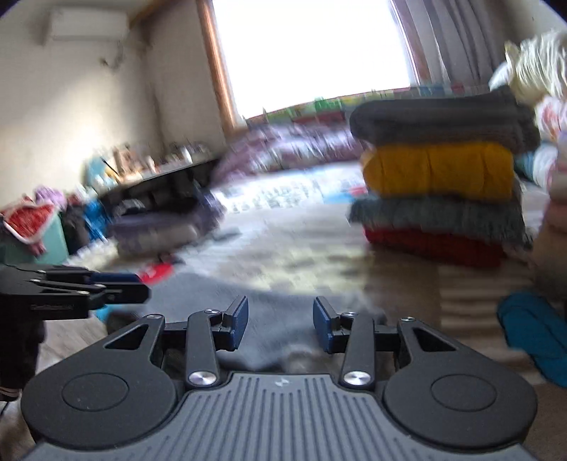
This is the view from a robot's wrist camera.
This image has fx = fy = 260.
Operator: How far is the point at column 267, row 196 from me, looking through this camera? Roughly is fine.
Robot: That's 3 ft.
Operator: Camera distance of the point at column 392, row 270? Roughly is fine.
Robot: Roughly 1 ft from the viewpoint.
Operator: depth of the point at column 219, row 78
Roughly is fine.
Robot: 6 ft or so.
